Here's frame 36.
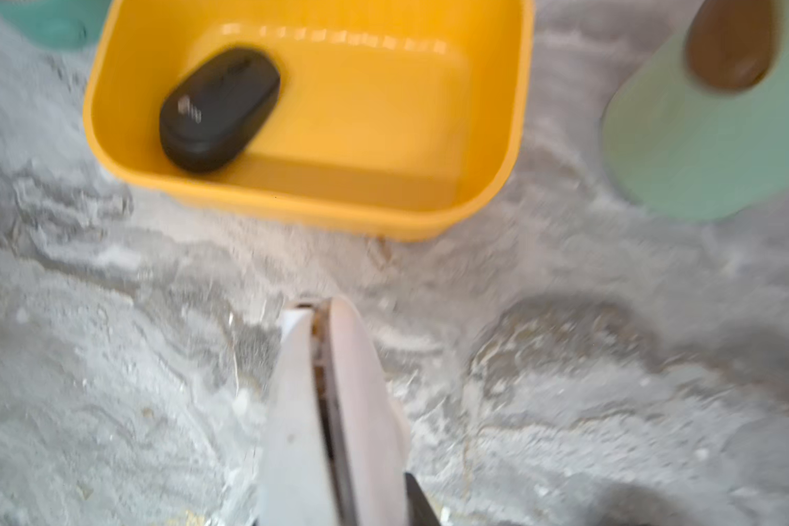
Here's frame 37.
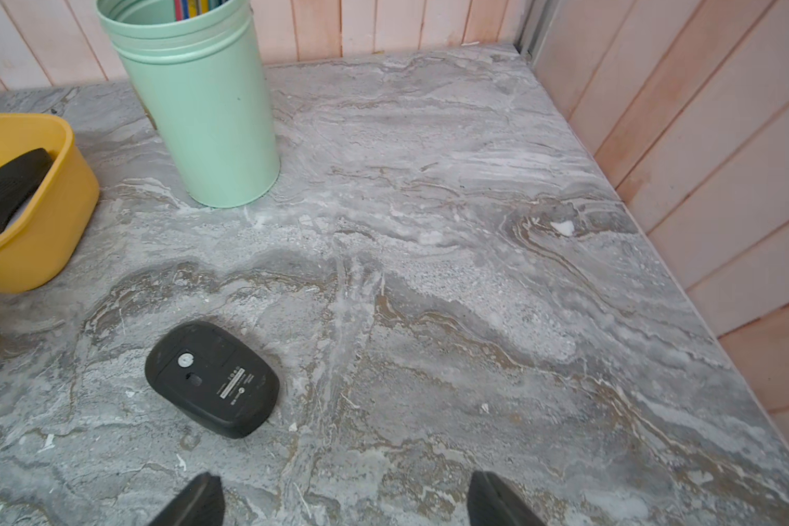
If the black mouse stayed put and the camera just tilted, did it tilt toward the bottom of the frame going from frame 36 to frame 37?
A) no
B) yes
A)
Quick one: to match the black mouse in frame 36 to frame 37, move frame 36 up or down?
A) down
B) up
A)
